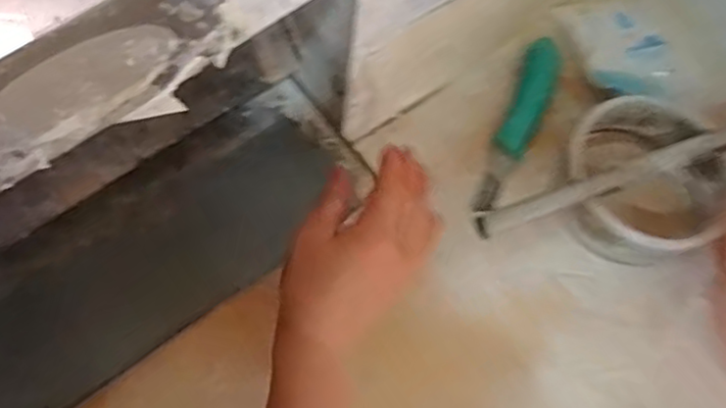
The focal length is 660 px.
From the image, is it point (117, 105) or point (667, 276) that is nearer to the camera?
point (117, 105)

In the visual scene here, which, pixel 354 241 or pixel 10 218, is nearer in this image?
pixel 354 241

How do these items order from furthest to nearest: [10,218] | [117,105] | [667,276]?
[667,276]
[10,218]
[117,105]

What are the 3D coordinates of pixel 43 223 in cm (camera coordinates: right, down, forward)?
(-24.6, 1.5, 49.6)

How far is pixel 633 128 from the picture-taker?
0.59m

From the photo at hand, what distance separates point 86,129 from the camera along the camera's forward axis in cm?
32.3

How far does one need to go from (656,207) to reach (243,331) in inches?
14.23

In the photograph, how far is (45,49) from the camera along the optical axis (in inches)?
10.33

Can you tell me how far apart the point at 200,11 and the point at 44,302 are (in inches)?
11.91

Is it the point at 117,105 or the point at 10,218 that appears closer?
the point at 117,105

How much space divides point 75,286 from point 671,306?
0.46 metres

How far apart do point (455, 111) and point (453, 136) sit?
0.03m

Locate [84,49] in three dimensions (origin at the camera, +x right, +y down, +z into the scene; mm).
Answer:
(-122, -67, 278)

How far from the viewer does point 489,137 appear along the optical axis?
59.2 centimetres

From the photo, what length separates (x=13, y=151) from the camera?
0.981ft

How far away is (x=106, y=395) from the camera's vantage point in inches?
18.76

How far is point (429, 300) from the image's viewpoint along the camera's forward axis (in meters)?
0.54

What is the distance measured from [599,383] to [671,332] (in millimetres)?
70

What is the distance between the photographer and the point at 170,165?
556 mm

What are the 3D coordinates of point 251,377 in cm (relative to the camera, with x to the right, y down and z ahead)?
(-8.3, 12.7, 49.6)

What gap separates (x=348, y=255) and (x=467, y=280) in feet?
0.53

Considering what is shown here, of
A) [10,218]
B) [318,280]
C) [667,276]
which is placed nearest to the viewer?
[318,280]

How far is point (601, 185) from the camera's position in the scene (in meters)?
0.51
